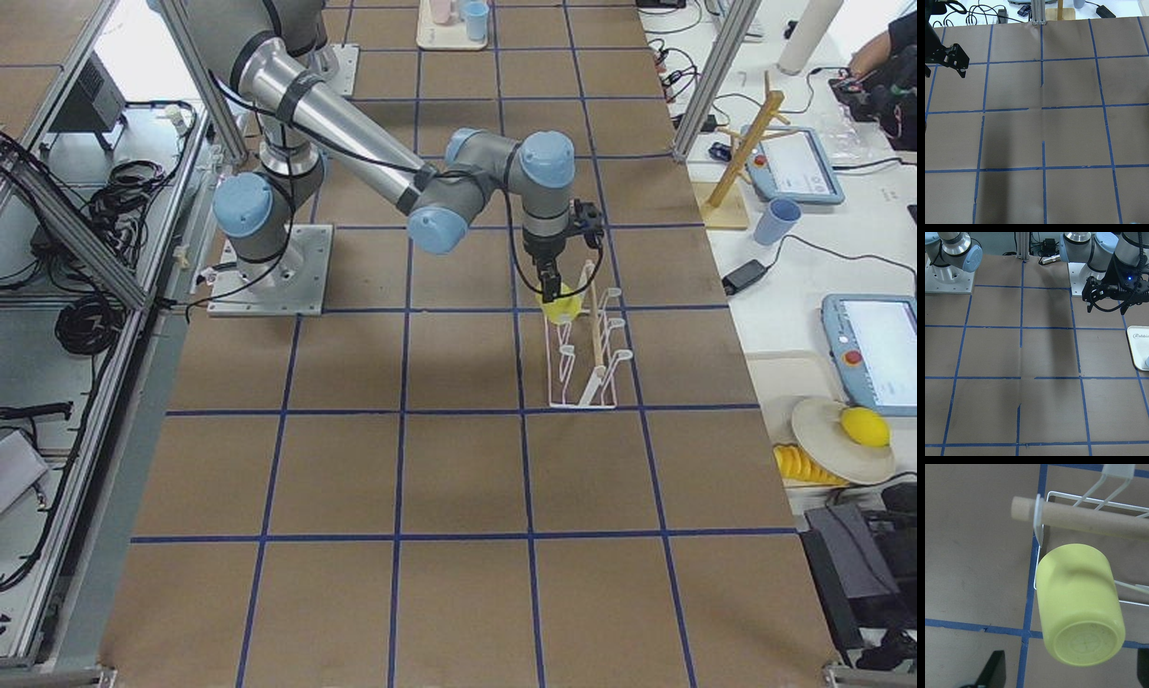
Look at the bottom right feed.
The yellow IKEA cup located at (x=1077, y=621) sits 3.6 centimeters from the gripper's fingertips.
